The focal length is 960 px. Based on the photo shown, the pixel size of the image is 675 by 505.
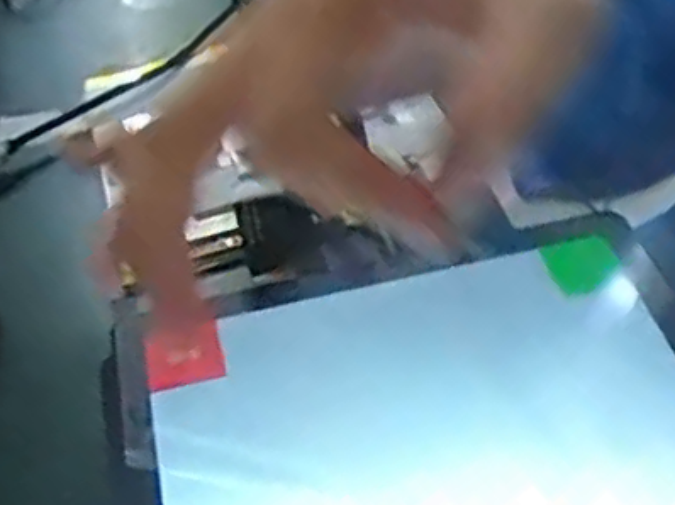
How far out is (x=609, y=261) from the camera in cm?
27.0

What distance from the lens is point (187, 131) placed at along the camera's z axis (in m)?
0.224

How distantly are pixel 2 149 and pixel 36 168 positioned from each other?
1.6 cm

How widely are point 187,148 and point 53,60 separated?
0.281 meters

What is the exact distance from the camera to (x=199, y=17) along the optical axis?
0.561 meters

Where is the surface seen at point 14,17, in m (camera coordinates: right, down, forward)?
(-0.152, -0.111, 0.461)

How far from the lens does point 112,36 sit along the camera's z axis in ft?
1.672

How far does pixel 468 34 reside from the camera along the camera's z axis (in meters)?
0.197

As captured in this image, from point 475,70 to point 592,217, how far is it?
3.81 inches

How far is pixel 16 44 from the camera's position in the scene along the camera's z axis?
0.457 meters

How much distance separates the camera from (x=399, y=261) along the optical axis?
0.896ft

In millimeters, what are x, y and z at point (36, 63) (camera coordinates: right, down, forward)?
(-145, -91, 471)

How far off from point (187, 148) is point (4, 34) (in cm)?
26.5

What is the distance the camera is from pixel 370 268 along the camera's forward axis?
0.890ft

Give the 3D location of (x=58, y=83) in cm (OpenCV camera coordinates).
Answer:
(-13.9, -8.4, 48.8)

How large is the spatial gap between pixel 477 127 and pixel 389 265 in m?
0.080

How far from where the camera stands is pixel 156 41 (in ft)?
1.766
